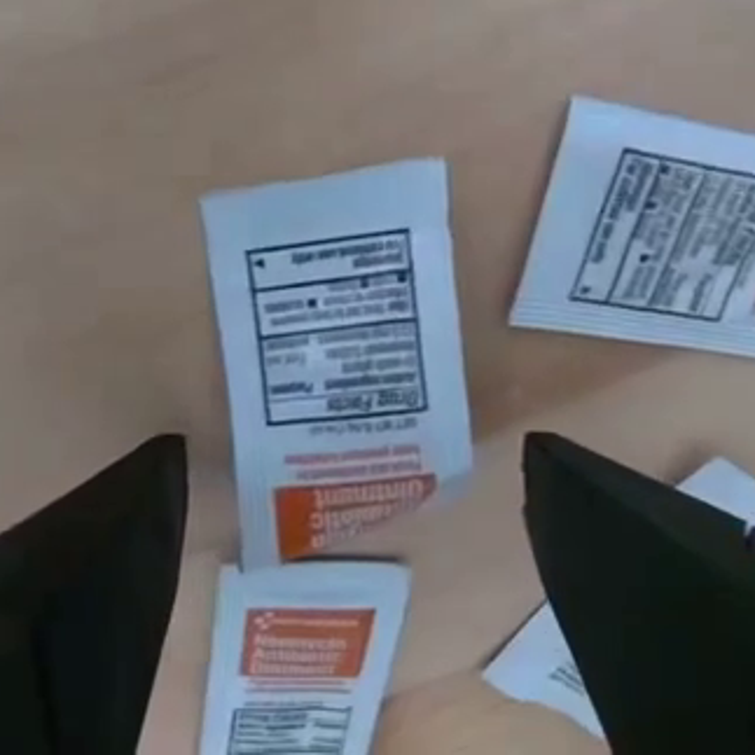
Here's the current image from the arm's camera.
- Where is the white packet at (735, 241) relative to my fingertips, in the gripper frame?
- Right by 5.3 cm, up by 3.2 cm, forward by 0.8 cm
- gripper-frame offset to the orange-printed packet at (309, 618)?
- Left by 0.7 cm, down by 3.1 cm, forward by 0.6 cm
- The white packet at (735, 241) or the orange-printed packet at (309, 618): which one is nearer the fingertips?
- The orange-printed packet
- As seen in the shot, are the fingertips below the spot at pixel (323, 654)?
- No
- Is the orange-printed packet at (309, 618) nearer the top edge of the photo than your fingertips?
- No
